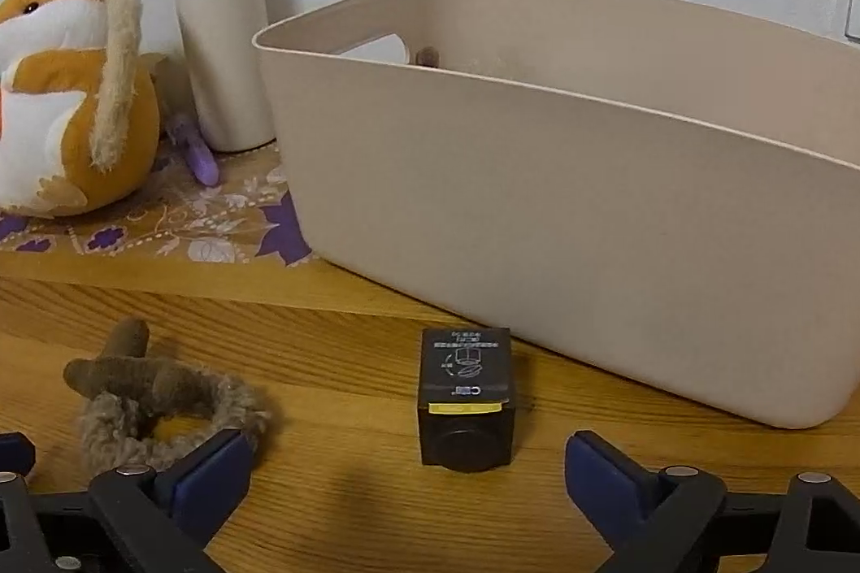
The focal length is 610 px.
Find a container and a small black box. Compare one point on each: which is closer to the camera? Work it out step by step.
Container: at (684, 197), depth: about 16.4 cm
Small black box: at (466, 369), depth: about 20.5 cm
Compare the depths: 16.4 < 20.5
Answer: container
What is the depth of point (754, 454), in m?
0.202
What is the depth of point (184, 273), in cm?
31.6
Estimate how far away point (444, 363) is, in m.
0.207
